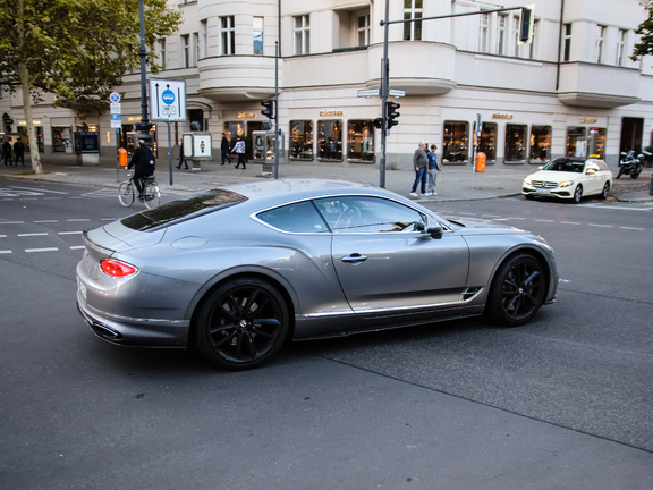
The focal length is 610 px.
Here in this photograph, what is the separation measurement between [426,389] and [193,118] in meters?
36.8

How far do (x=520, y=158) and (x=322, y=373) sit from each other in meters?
31.8

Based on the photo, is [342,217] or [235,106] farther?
[235,106]

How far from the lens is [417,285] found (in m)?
5.19

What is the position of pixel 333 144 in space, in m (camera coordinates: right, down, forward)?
(0.40, -5.34, 32.40)

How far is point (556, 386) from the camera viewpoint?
430 centimetres

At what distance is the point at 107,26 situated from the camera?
1096 inches

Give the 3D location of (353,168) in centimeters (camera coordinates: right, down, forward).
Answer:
(137, -394, 3129)

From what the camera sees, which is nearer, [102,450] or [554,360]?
[102,450]

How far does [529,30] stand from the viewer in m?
18.0

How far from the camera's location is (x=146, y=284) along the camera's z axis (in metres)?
4.25

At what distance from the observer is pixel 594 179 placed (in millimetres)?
20660

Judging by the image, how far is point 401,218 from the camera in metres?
5.33

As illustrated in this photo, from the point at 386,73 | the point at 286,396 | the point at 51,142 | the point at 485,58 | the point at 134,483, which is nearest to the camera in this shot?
the point at 134,483

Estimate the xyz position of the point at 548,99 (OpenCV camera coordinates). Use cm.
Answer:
(1244, -817, 3393)

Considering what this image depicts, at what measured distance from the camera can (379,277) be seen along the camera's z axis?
5.00 metres

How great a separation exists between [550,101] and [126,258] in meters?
33.9

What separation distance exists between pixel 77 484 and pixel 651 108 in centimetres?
4422

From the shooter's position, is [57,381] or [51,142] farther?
[51,142]

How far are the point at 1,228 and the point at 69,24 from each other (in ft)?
58.1

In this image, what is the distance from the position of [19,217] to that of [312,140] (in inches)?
834

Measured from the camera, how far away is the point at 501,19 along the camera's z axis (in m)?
31.5

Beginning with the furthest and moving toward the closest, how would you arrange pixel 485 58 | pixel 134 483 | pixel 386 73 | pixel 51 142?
1. pixel 51 142
2. pixel 485 58
3. pixel 386 73
4. pixel 134 483
